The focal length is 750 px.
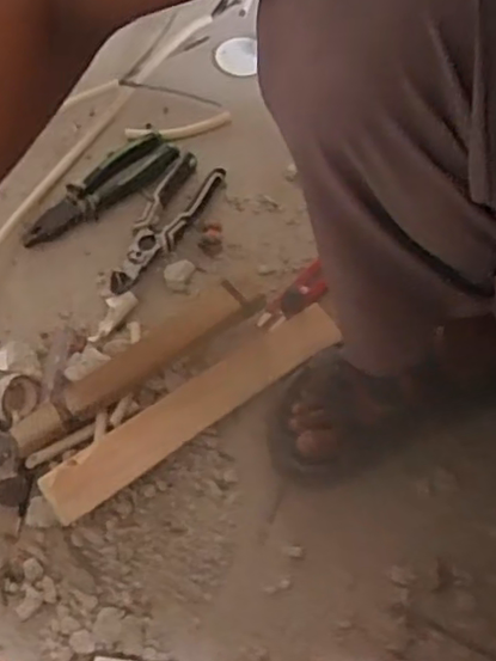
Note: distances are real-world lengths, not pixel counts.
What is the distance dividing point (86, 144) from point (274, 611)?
535 mm

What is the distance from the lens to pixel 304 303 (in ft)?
2.40

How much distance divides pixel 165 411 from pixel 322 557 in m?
0.19

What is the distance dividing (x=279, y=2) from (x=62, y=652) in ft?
1.71

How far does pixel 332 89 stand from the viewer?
0.29m

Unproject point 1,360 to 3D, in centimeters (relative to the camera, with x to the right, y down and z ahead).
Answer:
(-23.1, 2.8, 70.3)

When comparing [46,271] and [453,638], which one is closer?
[453,638]

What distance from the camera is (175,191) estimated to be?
0.80m

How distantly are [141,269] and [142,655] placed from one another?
1.169 feet

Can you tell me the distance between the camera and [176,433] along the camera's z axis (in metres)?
0.67

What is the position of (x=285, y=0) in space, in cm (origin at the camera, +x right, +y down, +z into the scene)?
(1.5, -13.2, 29.7)

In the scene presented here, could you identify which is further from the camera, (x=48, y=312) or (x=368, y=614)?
(x=48, y=312)

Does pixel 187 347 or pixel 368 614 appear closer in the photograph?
pixel 368 614

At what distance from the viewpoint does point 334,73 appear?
288 millimetres

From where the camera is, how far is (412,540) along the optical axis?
2.114 feet

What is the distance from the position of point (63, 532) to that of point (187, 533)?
0.349 feet

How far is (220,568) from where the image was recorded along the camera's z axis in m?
0.64

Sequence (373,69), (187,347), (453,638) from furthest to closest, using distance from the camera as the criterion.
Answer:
(187,347) → (453,638) → (373,69)

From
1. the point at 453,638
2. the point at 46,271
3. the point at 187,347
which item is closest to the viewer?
the point at 453,638

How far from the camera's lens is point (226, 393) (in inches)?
27.07

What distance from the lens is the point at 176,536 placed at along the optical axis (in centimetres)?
64.8

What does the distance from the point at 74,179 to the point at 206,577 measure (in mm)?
441

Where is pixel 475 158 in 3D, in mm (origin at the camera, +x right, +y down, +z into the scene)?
(97, -74, 318)
